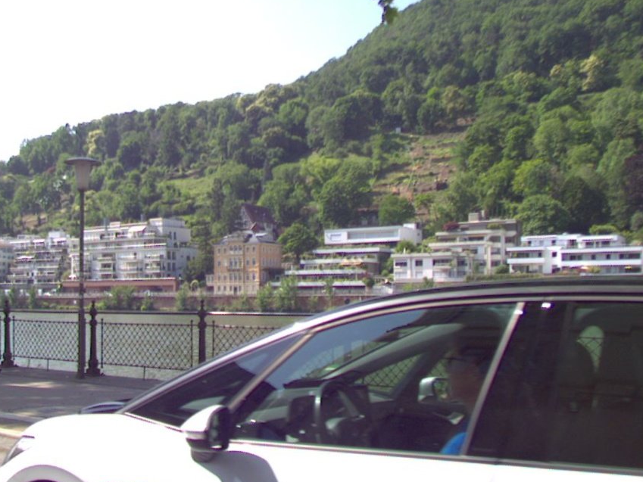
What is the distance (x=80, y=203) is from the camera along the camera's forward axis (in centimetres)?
1230

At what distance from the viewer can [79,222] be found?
12.3 m

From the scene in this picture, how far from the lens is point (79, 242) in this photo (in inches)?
482

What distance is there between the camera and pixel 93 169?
12592 millimetres

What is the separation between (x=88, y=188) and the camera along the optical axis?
1251 centimetres

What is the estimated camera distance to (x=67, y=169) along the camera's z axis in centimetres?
1246
